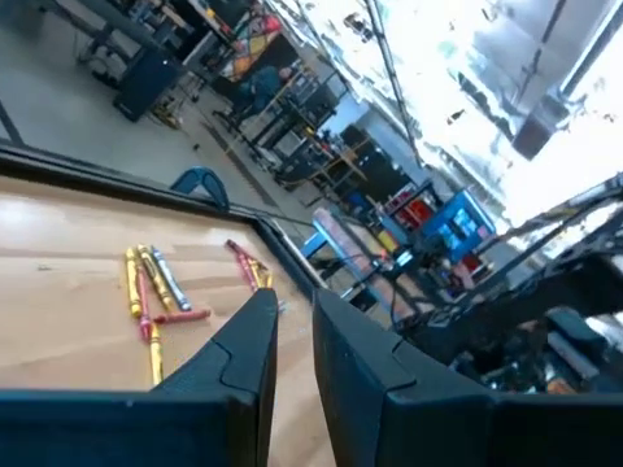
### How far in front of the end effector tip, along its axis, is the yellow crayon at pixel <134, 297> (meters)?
0.250 m

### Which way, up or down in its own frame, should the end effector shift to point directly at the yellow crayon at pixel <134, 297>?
down

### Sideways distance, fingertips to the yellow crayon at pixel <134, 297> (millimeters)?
left by 128 mm

